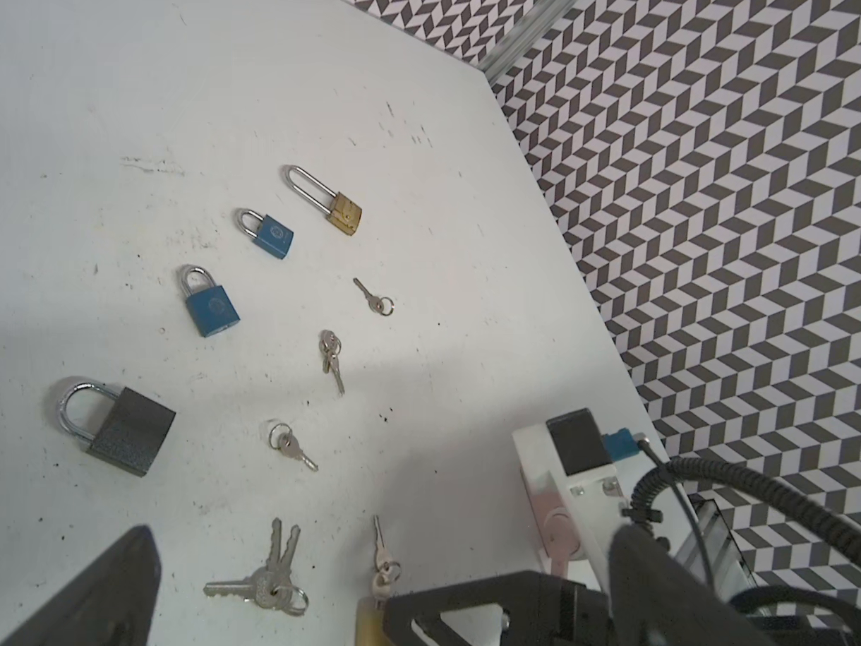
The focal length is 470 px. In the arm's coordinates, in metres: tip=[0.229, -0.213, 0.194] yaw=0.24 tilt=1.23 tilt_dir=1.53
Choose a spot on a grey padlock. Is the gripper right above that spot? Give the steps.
Grey padlock: at (129, 430)
Spot straight below the gripper: (120, 626)
Error right in the picture ~ -0.022 m
Error up in the picture ~ 0.071 m
Picture right, in the arm's axes = (cos(yaw), sin(yaw)) = (cos(0.24), sin(0.24)) = (0.971, 0.238)
Picture up, in the arm's axes = (-sin(yaw), cos(yaw)) = (-0.238, 0.971)
Move = error right * picture right + error up * picture up = -0.022 * (0.971, 0.238) + 0.071 * (-0.238, 0.971) = (-0.038, 0.064) m
New position = tip + move = (0.229, -0.213) + (-0.038, 0.064) = (0.191, -0.149) m
Distance to move = sqrt((-0.038)**2 + 0.064**2) = 0.074 m
Lined up (within 0.02 m)? 0.074 >= 0.02, so no
